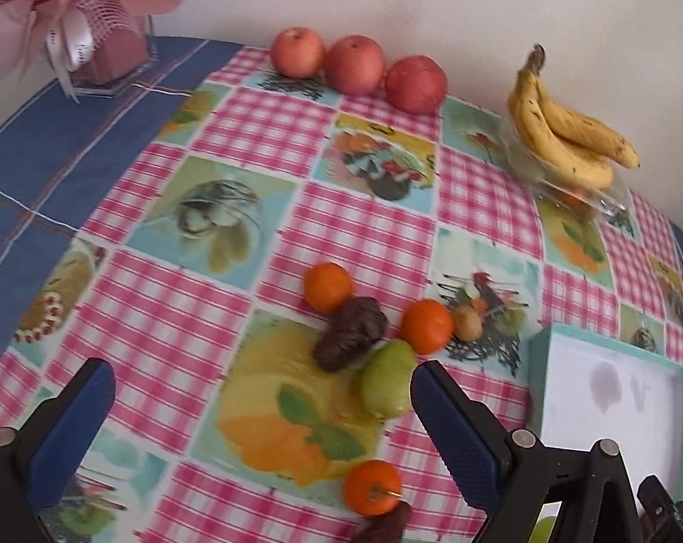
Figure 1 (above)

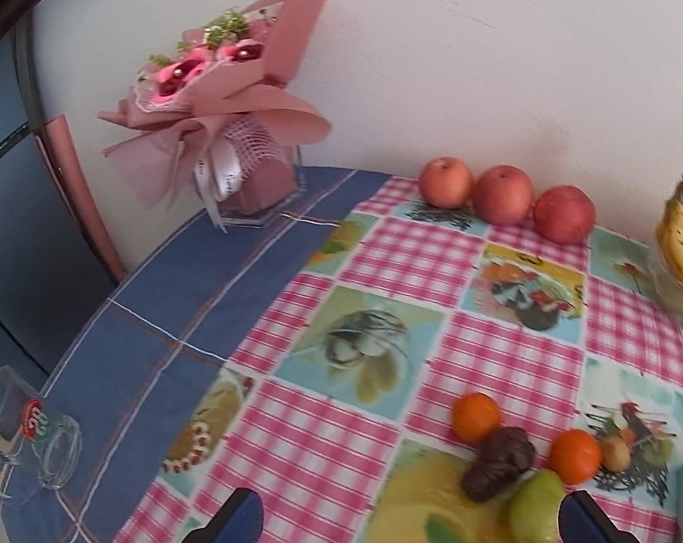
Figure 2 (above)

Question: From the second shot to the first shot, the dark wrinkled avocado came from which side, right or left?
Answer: right

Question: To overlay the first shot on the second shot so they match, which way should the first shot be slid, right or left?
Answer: right

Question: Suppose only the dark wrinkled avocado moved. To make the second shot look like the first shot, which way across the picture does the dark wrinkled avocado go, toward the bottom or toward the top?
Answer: toward the top

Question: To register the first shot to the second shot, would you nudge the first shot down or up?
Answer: down

